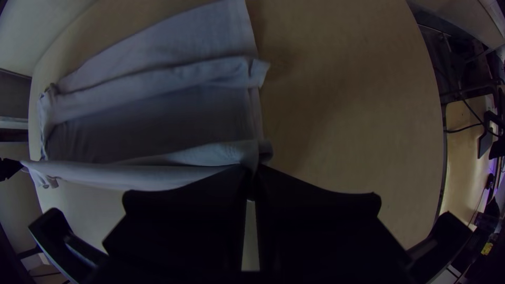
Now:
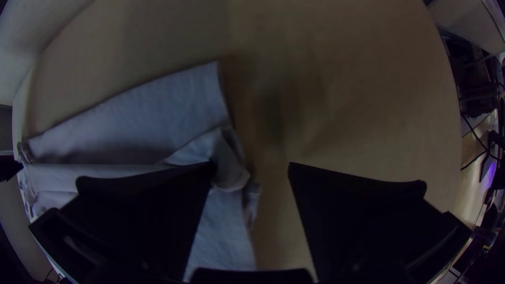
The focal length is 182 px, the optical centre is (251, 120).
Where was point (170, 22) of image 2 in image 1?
out of view
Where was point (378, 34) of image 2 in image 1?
out of view
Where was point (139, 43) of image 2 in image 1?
out of view
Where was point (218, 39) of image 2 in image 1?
out of view
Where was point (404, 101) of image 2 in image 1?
[364, 25]
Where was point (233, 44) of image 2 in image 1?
out of view
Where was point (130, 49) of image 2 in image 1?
out of view
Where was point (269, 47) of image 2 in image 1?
out of view
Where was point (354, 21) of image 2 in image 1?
out of view
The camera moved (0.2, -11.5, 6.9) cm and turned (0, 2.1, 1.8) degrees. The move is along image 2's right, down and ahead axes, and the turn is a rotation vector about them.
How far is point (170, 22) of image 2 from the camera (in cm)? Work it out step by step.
In image 1: out of view, so can't triangulate
Estimated depth ~ 13.2 cm
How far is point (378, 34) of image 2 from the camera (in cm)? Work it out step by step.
In image 1: out of view, so can't triangulate
Estimated depth ~ 12.4 cm
